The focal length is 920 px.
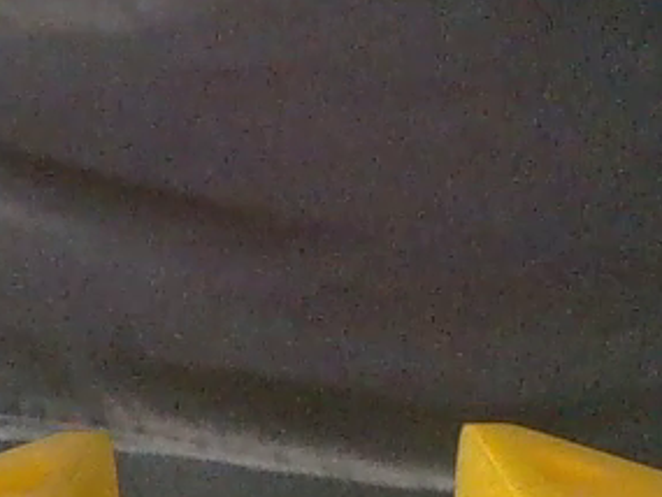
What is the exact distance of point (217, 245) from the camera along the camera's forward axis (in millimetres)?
212

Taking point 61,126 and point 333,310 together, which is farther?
point 61,126

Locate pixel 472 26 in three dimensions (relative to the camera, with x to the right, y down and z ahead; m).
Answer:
(0.028, -0.044, 0.182)

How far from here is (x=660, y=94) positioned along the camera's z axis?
0.170m

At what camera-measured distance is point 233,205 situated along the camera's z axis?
210 millimetres

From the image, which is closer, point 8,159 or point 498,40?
point 498,40

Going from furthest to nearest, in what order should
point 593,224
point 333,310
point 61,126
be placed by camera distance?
point 61,126
point 333,310
point 593,224

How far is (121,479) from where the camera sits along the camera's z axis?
0.233 meters

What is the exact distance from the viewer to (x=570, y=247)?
0.592 ft

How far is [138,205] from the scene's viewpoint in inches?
8.64

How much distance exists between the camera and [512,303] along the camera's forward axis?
18.7 centimetres

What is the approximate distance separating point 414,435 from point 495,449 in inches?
4.48

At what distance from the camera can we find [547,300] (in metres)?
0.184

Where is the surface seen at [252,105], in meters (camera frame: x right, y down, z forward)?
(-0.018, -0.032, 0.205)

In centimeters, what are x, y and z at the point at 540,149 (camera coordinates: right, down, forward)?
(4.0, -1.9, 18.0)

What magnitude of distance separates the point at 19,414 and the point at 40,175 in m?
0.061

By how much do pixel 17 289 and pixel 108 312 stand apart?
0.095 ft

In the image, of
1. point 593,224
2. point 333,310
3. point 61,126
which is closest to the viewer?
point 593,224

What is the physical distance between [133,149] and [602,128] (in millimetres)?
108

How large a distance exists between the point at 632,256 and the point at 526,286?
0.83 inches

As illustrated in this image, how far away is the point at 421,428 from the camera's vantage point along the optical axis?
19.7cm

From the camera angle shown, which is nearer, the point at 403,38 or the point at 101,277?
the point at 403,38

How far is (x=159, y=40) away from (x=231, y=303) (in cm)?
6.4
